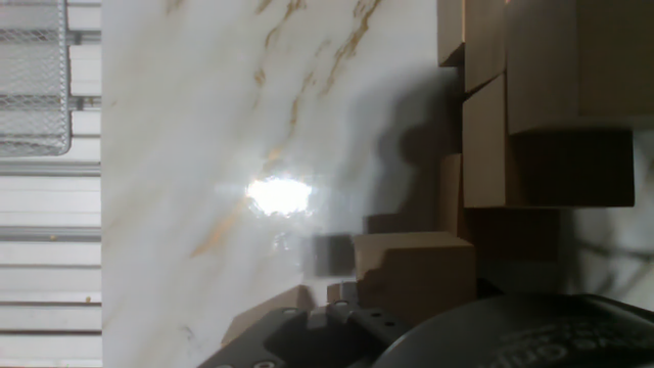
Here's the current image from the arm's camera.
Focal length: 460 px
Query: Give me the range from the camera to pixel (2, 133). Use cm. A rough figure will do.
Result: Roughly 32 cm
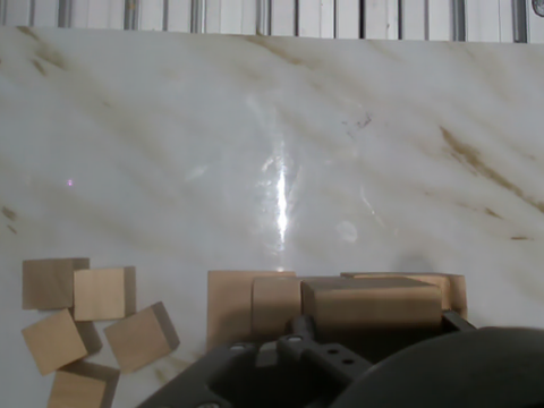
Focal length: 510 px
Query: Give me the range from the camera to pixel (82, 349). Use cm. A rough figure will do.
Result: Roughly 30 cm
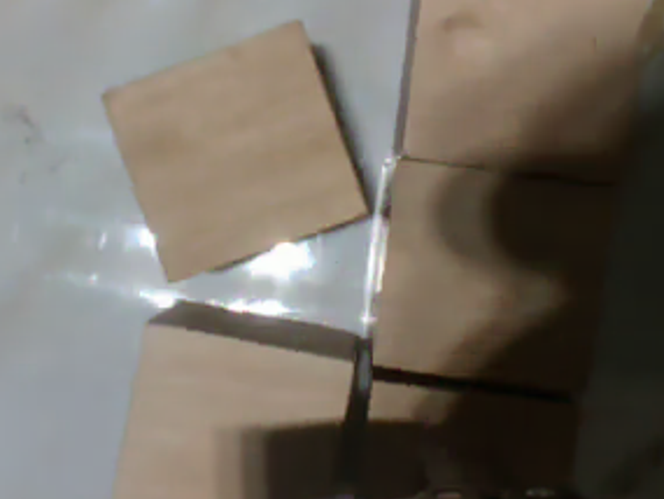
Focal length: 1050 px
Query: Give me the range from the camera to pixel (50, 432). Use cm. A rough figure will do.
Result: Roughly 29 cm
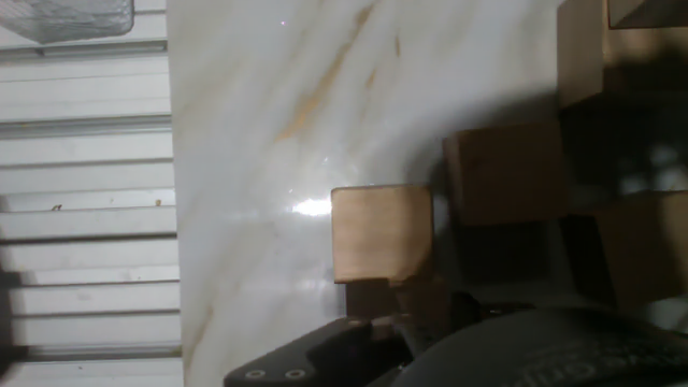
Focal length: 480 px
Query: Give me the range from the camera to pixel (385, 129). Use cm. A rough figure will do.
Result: Roughly 29 cm
